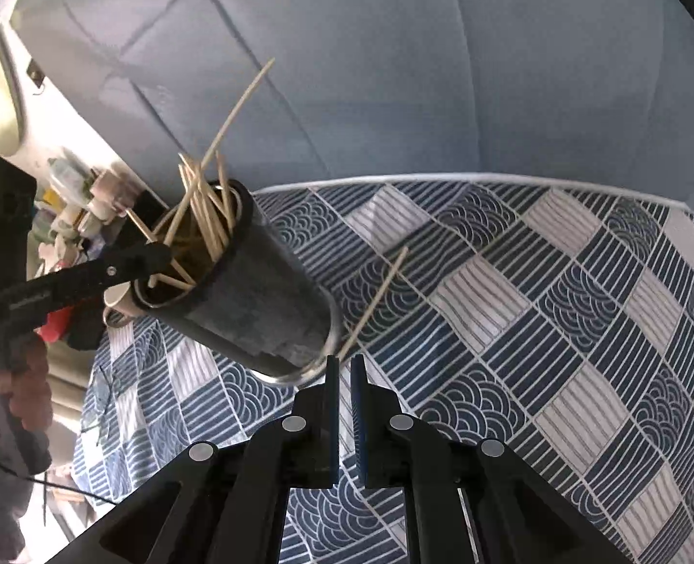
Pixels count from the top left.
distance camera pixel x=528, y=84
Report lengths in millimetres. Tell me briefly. Looking through the camera, pixel x=528, y=84 is about 196 millimetres away.
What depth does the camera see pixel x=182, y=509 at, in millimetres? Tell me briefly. In this image, the depth of pixel x=182, y=509 is roughly 43 millimetres.
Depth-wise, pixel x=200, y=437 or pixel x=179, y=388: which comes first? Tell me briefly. Looking at pixel x=200, y=437 and pixel x=179, y=388, what sits nearer the lens is pixel x=200, y=437.
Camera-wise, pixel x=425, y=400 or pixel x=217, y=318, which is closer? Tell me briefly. Pixel x=425, y=400 and pixel x=217, y=318 differ in depth, and the closer of them is pixel x=217, y=318.
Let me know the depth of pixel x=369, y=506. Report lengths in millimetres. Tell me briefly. In this image, the depth of pixel x=369, y=506 is roughly 195 millimetres.
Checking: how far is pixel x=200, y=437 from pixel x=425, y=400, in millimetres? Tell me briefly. A straight line from pixel x=200, y=437 to pixel x=425, y=400 would be 245 millimetres long.
